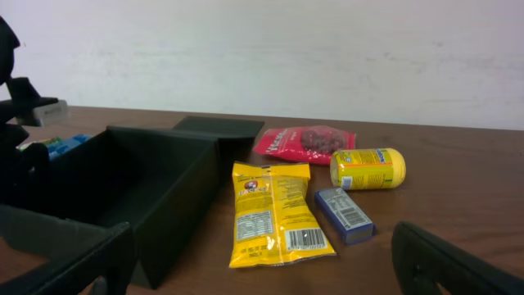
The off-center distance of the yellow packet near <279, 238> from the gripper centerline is 0.020 m right.
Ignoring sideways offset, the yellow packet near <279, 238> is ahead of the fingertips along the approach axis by 0.146 m.
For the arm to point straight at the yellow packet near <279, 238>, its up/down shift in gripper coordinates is 0.136 m down.
